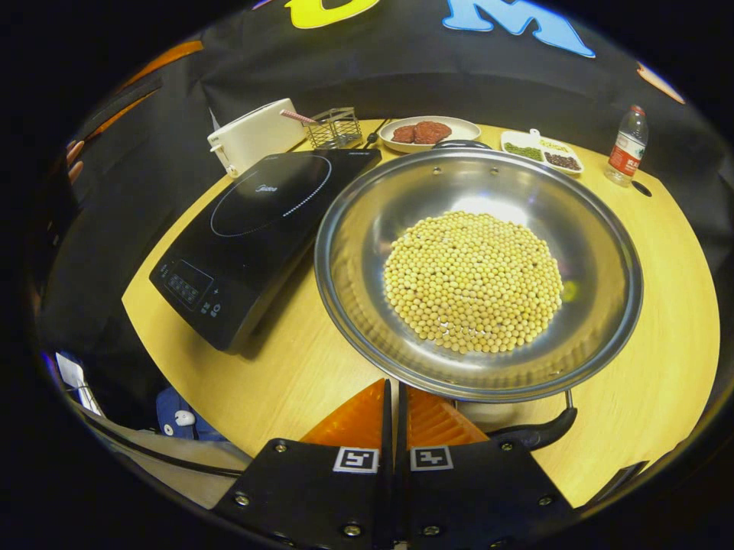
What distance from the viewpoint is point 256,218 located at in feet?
0.914

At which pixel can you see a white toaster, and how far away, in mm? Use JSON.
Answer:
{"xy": [252, 137], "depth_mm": 411}

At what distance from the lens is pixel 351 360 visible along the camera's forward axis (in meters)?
0.201

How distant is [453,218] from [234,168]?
1.561 feet

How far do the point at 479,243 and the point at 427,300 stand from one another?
87 millimetres

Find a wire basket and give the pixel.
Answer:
(332, 126)

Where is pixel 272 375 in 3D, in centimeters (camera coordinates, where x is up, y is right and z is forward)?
(-10.6, -9.2, 20.4)

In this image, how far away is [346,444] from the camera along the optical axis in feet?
0.242

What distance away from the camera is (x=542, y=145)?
335 millimetres

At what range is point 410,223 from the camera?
247 mm

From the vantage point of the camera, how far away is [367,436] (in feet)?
0.260

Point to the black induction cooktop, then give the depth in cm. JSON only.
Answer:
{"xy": [245, 228], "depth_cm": 27.0}

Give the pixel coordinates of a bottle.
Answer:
(627, 144)

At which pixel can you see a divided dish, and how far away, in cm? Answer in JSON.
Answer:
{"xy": [541, 151], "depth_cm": 31.8}

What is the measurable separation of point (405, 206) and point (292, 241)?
4.79 inches

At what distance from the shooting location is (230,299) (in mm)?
209

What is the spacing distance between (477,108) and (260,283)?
60.8cm

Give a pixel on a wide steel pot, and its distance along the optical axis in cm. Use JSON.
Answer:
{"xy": [359, 228], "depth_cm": 21.7}

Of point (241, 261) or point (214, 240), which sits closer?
point (241, 261)

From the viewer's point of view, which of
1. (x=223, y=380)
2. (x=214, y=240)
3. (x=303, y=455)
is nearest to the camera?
(x=303, y=455)

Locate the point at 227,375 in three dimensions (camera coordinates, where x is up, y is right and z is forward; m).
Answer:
(-0.117, -0.150, 0.210)

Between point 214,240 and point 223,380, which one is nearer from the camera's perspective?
point 223,380

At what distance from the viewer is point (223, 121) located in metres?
0.619
